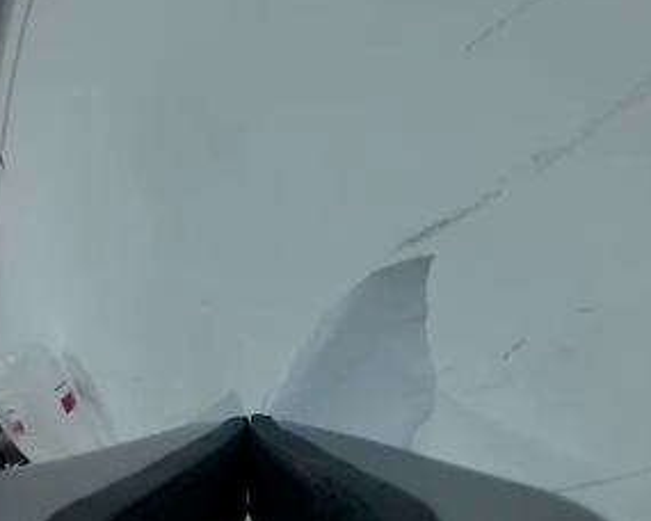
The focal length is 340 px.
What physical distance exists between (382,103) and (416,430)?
0.329 meters

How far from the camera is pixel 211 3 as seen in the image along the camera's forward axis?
355 millimetres

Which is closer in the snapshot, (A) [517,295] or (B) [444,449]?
(A) [517,295]

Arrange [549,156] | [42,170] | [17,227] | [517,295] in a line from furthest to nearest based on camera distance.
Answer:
[17,227]
[42,170]
[517,295]
[549,156]

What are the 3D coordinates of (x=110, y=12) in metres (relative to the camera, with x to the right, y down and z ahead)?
(-0.368, -0.453, 0.454)

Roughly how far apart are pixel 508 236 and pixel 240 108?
31.4cm

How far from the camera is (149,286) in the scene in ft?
1.898

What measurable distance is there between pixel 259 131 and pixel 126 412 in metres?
0.876

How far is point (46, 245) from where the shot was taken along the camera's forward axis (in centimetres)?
87.0

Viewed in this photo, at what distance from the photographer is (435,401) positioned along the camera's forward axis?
1.145 ft

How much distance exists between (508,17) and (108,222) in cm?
71.2

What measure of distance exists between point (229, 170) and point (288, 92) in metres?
0.127

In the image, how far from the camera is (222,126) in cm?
40.0

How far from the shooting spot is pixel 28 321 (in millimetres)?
1300

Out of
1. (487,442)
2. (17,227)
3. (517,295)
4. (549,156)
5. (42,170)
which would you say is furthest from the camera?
(17,227)

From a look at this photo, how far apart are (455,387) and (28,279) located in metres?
1.566

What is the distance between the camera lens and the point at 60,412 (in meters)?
0.893

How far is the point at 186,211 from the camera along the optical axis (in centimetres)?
47.4

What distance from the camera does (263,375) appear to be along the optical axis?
477 mm

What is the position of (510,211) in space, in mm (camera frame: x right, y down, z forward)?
(154, -39, 276)

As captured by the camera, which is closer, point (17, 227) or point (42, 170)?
point (42, 170)

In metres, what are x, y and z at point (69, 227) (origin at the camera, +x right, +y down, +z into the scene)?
(-0.658, -0.083, 0.733)
